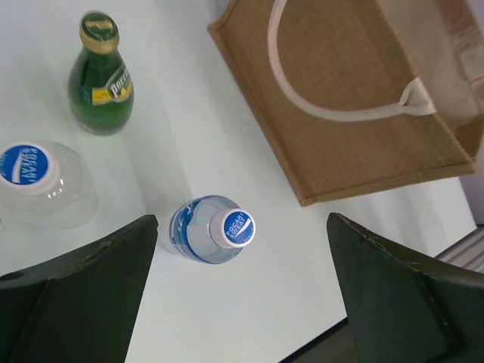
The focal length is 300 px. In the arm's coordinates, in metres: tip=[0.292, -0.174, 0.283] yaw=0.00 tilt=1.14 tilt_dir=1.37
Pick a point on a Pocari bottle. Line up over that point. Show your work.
Pocari bottle: at (210, 230)
Where the gripper would land: (188, 231)
Error right in the image: about 0.012 m
Error up in the image: about 0.000 m
Image right, in the arm's axes = (cos(yaw), sin(yaw)) = (cos(0.00), sin(0.00)) = (1.000, 0.000)
Image up, in the arm's axes = (-sin(yaw), cos(yaw)) = (0.000, 1.000)
Move = error right * image right + error up * image up = 0.012 * (1.000, 0.000) + 0.000 * (0.000, 1.000) = (0.012, 0.000) m
Target = tip + move = (0.292, -0.174) + (0.012, 0.000) = (0.304, -0.174) m
Length of the move = sqrt(0.012^2 + 0.000^2) = 0.012 m
Lined up before moving (within 0.02 m)? 0.012 < 0.02, so yes
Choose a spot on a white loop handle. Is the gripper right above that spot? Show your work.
White loop handle: at (416, 102)
Where the gripper would land: (188, 231)
Error right in the image: about 0.187 m
Error up in the image: about 0.117 m
Image right, in the arm's axes = (cos(yaw), sin(yaw)) = (cos(0.00), sin(0.00)) = (1.000, 0.000)
Image up, in the arm's axes = (-sin(yaw), cos(yaw)) = (0.000, 1.000)
Move = error right * image right + error up * image up = 0.187 * (1.000, 0.000) + 0.117 * (0.000, 1.000) = (0.187, 0.117) m
Target = tip + move = (0.292, -0.174) + (0.187, 0.117) = (0.479, -0.057) m
Length of the move = sqrt(0.187^2 + 0.117^2) = 0.221 m
Lined up (within 0.02 m)? 0.221 >= 0.02, so no
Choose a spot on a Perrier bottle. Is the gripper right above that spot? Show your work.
Perrier bottle: at (101, 92)
Where the gripper would land: (188, 231)
Error right in the image: about -0.081 m
Error up in the image: about 0.133 m
Image right, in the arm's axes = (cos(yaw), sin(yaw)) = (cos(0.00), sin(0.00)) = (1.000, 0.000)
Image up, in the arm's axes = (-sin(yaw), cos(yaw)) = (0.000, 1.000)
Move = error right * image right + error up * image up = -0.081 * (1.000, 0.000) + 0.133 * (0.000, 1.000) = (-0.081, 0.133) m
Target = tip + move = (0.292, -0.174) + (-0.081, 0.133) = (0.211, -0.041) m
Length of the move = sqrt((-0.081)^2 + 0.133^2) = 0.156 m
Lined up (within 0.02 m)? 0.156 >= 0.02, so no
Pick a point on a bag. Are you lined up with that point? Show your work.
Bag: at (364, 90)
Where the gripper would land: (188, 231)
Error right in the image: about 0.166 m
Error up in the image: about 0.146 m
Image right, in the arm's axes = (cos(yaw), sin(yaw)) = (cos(0.00), sin(0.00)) = (1.000, 0.000)
Image up, in the arm's axes = (-sin(yaw), cos(yaw)) = (0.000, 1.000)
Move = error right * image right + error up * image up = 0.166 * (1.000, 0.000) + 0.146 * (0.000, 1.000) = (0.166, 0.146) m
Target = tip + move = (0.292, -0.174) + (0.166, 0.146) = (0.458, -0.028) m
Length of the move = sqrt(0.166^2 + 0.146^2) = 0.221 m
Lined up (within 0.02 m)? 0.221 >= 0.02, so no
